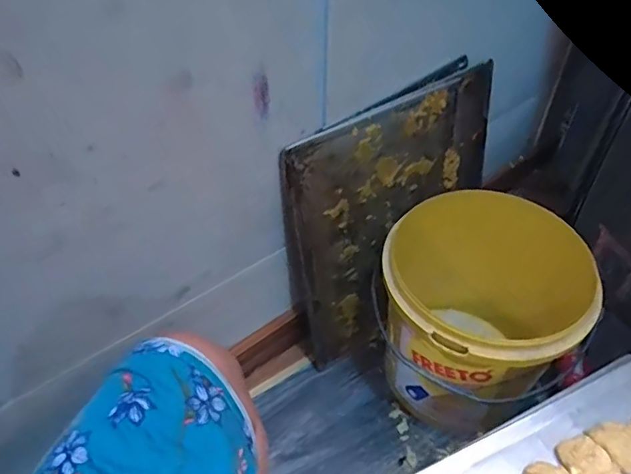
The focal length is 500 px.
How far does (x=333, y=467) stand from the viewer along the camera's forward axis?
806mm

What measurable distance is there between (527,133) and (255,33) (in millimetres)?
814

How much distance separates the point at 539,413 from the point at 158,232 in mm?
463

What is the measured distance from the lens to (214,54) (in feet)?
1.600

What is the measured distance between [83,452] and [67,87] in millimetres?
289

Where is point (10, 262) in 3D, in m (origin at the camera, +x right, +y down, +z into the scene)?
(-0.310, 0.026, 0.510)

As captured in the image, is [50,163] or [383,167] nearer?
[50,163]

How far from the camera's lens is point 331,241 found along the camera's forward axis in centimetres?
74.9

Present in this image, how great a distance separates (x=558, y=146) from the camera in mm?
1209

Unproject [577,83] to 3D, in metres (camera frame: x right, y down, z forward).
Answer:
(0.583, -0.341, 1.118)

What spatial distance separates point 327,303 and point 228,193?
10.51 inches

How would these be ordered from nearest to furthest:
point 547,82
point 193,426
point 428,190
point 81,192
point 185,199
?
1. point 193,426
2. point 81,192
3. point 185,199
4. point 428,190
5. point 547,82

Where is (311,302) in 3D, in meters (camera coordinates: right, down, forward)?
(-0.006, 0.102, 0.781)

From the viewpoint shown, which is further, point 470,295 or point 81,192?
point 470,295

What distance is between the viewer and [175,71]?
46.8 cm

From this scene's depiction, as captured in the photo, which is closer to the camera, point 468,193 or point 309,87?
point 309,87

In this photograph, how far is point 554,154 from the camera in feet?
4.025

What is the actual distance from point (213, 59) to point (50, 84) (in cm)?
16.7

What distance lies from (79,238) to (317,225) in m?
0.315

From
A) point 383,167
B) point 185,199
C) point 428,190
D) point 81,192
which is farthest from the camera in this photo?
point 428,190

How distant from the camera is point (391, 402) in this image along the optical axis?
2.812 ft

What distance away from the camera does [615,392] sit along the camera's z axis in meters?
0.511

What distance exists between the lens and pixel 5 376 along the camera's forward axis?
1.869 feet
